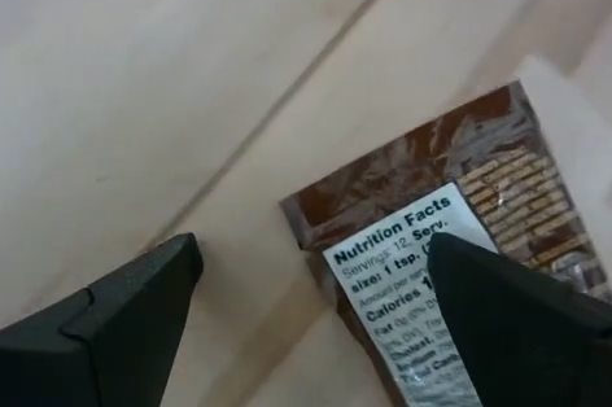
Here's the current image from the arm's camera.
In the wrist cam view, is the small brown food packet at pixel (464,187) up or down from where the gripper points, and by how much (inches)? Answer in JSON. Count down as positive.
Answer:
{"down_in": -0.8}
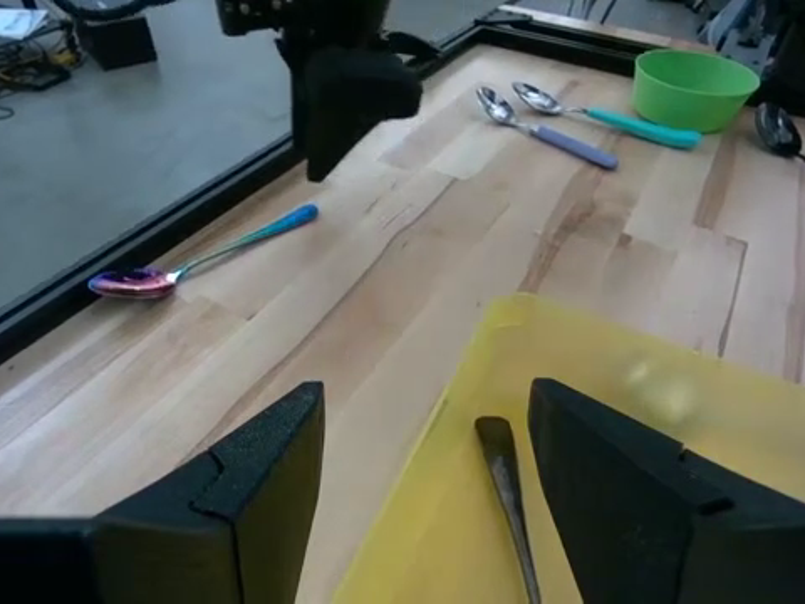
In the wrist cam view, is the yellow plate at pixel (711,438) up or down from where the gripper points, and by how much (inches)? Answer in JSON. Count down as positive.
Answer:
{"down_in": 4.4}
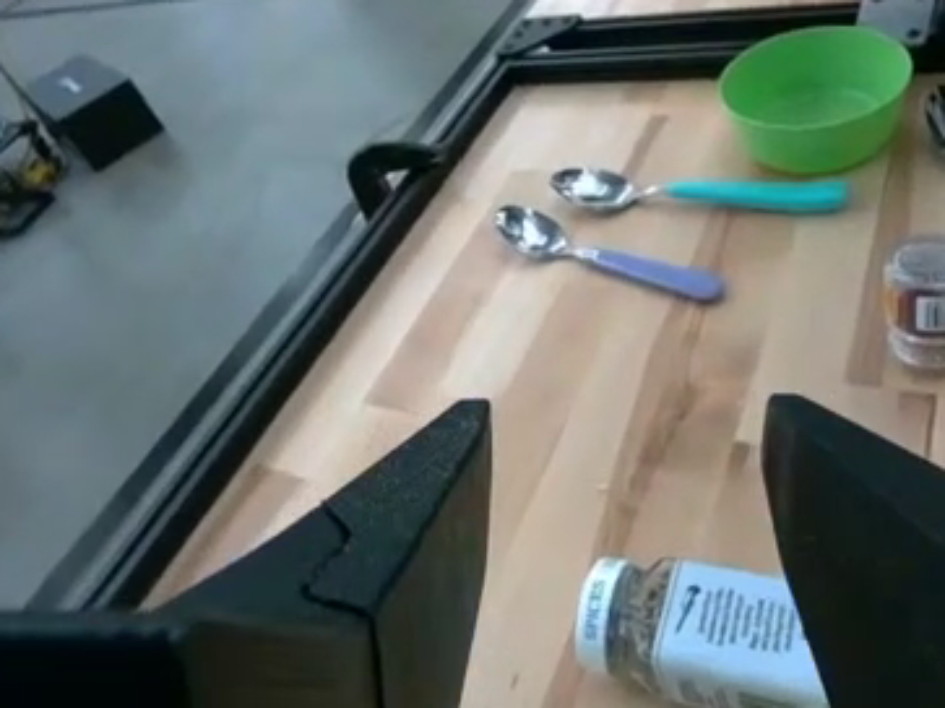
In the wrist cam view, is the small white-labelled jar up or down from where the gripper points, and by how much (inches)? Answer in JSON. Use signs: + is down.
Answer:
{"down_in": 6.6}
